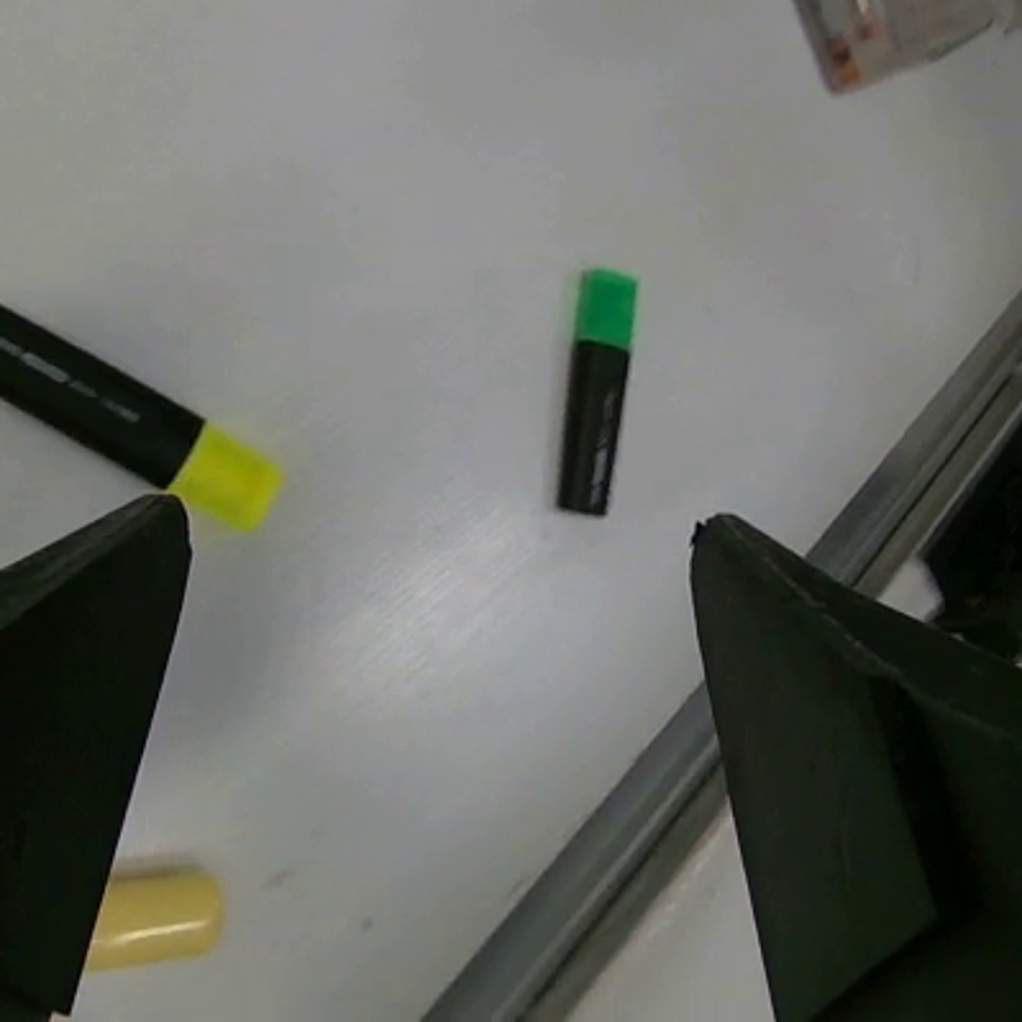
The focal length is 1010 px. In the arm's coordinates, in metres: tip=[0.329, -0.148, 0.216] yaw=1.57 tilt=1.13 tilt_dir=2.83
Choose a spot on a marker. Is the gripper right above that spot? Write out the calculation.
Marker: pixel (21, 362)
Spot straight below the gripper: (106, 550)
Gap right in the image ≈ -0.031 m
Gap up in the image ≈ 0.054 m
Image right, in the arm's axes = (cos(yaw), sin(yaw)) = (cos(1.57), sin(1.57)) = (0.001, 1.000)
Image up, in the arm's axes = (-sin(yaw), cos(yaw)) = (-1.000, 0.001)
Move = gap right * image right + gap up * image up = -0.031 * (0.001, 1.000) + 0.054 * (-1.000, 0.001) = (-0.054, -0.031) m
New position = tip + move = (0.329, -0.148) + (-0.054, -0.031) = (0.275, -0.179) m
Distance to move = sqrt((-0.054)^2 + (-0.031)^2) = 0.062 m
Lined up (within 0.02 m)? 0.062 >= 0.02, so no
